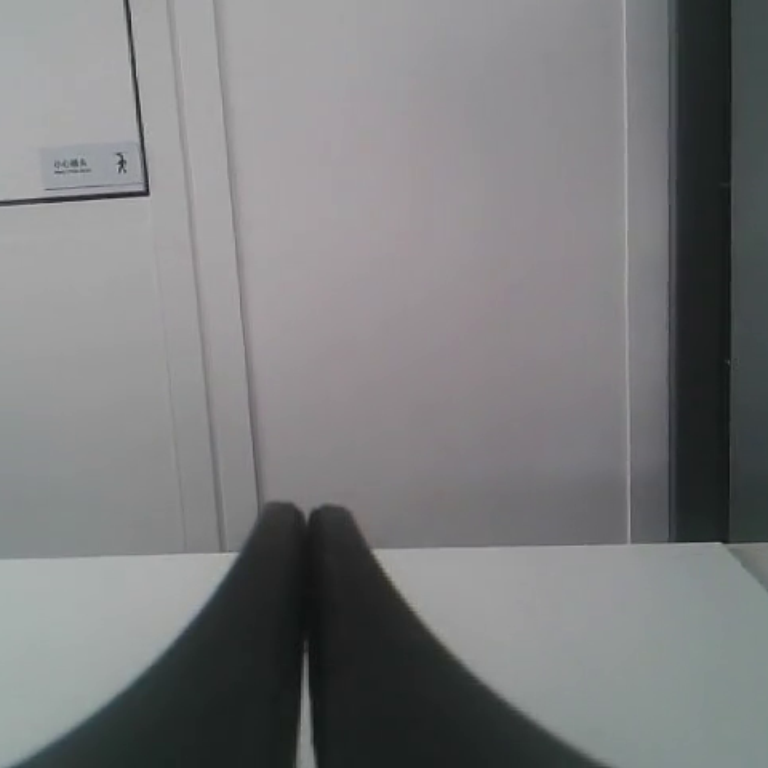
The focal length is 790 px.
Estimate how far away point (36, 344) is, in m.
0.990
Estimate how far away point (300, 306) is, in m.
0.940
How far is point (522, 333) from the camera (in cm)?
91.8
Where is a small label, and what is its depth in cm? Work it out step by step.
Location: (93, 165)
Opposite edges: (42, 171), (143, 166)
Apparent size = √((143 − 42)² + (171 − 166)²) = 101 px
Real size ≈ 12.4 cm
Depth = focal length × real size ÷ apparent size = 790 × 12.4 ÷ 101 = 97.0 cm
